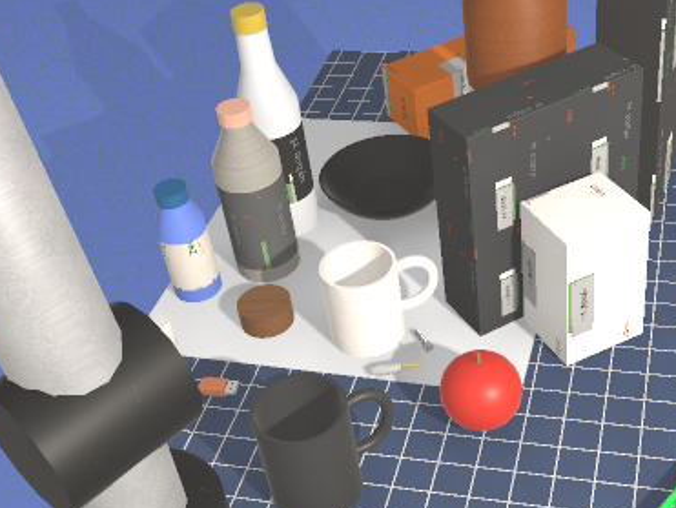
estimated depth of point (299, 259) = 103.6 centimetres
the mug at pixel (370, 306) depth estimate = 88.2 centimetres
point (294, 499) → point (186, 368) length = 14.6 centimetres
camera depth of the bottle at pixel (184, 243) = 96.7 centimetres
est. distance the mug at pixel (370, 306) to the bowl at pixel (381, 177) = 27.4 centimetres
